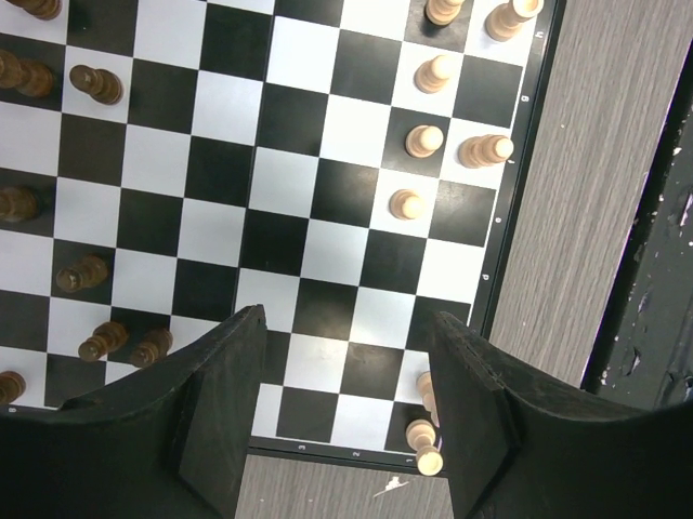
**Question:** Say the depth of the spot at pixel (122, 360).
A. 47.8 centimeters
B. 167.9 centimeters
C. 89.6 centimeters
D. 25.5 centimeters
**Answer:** D

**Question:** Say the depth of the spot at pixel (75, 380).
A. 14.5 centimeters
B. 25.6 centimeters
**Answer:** B

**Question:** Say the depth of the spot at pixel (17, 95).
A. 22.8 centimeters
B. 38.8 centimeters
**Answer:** A

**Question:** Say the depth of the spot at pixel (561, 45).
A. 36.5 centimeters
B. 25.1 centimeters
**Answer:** B

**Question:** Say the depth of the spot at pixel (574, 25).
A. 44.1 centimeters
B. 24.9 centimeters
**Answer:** B

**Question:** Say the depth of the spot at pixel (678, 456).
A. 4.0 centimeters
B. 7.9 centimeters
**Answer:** A

